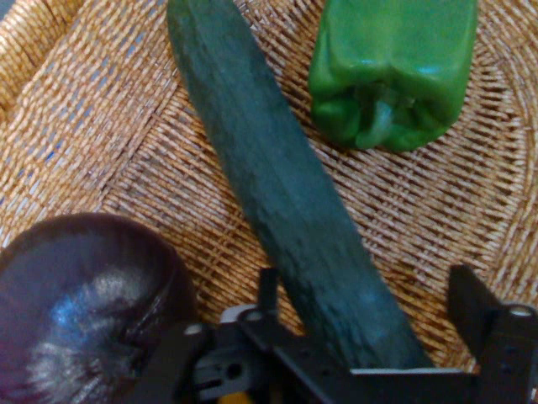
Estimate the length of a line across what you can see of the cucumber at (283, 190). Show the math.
Real span ≈ 3.6 cm
Endpoints: (244, 212), (323, 170)
Apparent span = sqrt((323 - 244)^2 + (212 - 170)^2) = 89 px
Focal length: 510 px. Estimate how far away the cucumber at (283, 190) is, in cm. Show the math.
Distance = focal length * real span / apparent span = 510 * 3.6 / 89 = 20.6 cm
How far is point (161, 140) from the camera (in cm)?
25.4
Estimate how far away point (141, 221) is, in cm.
24.5
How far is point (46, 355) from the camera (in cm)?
16.4
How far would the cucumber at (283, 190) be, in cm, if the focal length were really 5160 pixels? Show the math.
Distance = focal length * real span / apparent span = 5160 * 3.6 / 89 = 208.7 cm
